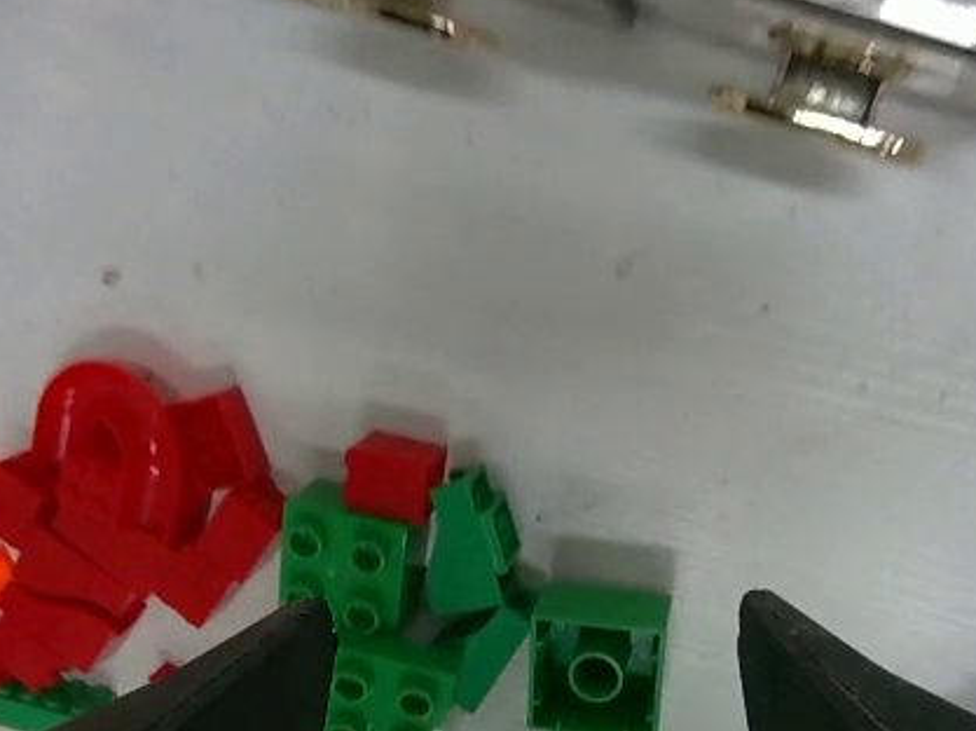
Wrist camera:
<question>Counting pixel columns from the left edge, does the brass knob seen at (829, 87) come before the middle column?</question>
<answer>No</answer>
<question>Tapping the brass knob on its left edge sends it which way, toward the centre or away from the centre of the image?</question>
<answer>Away from the centre</answer>
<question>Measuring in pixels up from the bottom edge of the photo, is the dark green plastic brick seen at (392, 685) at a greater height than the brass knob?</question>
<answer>No</answer>
